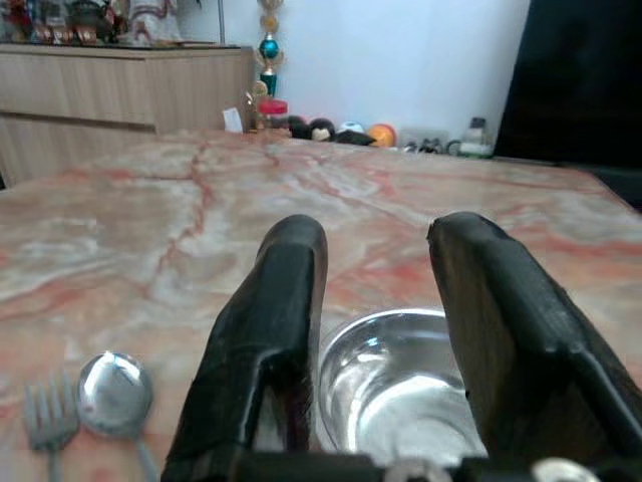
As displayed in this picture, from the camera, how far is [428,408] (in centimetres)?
22.5

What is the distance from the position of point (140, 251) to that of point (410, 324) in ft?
0.938

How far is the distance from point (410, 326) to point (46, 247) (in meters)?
0.371

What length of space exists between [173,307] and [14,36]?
120.0cm

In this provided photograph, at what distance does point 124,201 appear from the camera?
514 mm

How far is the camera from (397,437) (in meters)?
0.210

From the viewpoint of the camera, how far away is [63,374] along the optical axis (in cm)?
25.2

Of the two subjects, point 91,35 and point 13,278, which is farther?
point 91,35

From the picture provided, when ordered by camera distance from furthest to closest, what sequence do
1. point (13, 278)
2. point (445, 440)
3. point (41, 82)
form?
point (41, 82)
point (13, 278)
point (445, 440)

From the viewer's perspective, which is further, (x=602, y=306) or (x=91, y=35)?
(x=91, y=35)

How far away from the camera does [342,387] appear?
222 millimetres

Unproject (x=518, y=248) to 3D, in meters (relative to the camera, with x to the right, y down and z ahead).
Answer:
(0.037, 0.002, 0.075)

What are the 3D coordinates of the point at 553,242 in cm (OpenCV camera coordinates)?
(26.6, 0.7, 46.0)

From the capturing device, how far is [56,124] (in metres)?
0.982

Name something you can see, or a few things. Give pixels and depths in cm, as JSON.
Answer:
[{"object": "steel bowl", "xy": [396, 387], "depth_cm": 23.3}]

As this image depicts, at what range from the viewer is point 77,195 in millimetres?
529

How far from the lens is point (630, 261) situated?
42.7 centimetres

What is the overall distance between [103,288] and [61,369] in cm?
9.8
